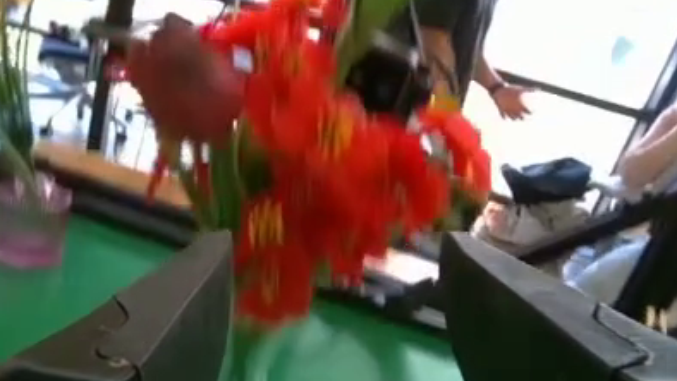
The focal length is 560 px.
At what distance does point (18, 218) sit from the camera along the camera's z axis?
484mm

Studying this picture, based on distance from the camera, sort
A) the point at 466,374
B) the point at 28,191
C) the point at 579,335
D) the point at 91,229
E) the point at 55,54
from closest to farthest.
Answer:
the point at 579,335 < the point at 466,374 < the point at 28,191 < the point at 91,229 < the point at 55,54

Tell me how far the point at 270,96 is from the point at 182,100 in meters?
0.029

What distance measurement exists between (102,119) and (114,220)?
62.96 inches

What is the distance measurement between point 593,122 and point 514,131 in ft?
1.402

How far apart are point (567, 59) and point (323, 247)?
3.269 meters

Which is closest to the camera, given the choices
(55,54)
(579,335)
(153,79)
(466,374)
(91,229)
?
(579,335)

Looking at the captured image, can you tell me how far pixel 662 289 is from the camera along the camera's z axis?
0.562m

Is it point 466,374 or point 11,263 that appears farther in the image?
point 11,263

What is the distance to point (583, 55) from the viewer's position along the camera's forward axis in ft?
10.207

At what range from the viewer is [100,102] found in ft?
6.654

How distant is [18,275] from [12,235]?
3.7 centimetres

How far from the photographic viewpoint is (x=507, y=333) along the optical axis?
0.082 m

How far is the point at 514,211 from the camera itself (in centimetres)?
303.6

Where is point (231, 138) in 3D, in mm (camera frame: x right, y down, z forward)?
(-36, -18, 183)

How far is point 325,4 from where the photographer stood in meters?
0.199

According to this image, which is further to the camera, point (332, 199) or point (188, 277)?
point (332, 199)

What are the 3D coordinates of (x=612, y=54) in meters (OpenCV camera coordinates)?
(1.470, -0.742, 3.102)

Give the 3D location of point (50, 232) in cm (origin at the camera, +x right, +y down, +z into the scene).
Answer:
(-27.1, 4.0, 50.2)

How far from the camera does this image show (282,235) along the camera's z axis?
0.191m

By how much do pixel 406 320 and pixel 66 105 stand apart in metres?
2.816

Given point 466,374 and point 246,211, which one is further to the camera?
point 246,211

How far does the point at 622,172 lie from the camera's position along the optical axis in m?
1.807
